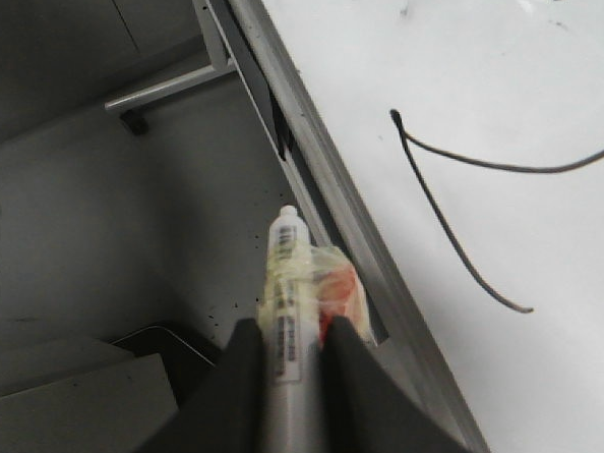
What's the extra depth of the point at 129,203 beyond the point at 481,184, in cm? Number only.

102.5

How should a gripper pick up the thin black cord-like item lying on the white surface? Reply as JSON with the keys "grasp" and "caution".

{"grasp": "pinch it gently across its thin width", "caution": "avoid pressing hard into the surface beneath it"}

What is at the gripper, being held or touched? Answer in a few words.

a slim, pale stick-like object

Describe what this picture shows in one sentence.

A wrist-camera view looks down past the edge of a white surface with a bent black strand on it, with a slim pale stick and a reddish item near the gripper and a dark grey area below.

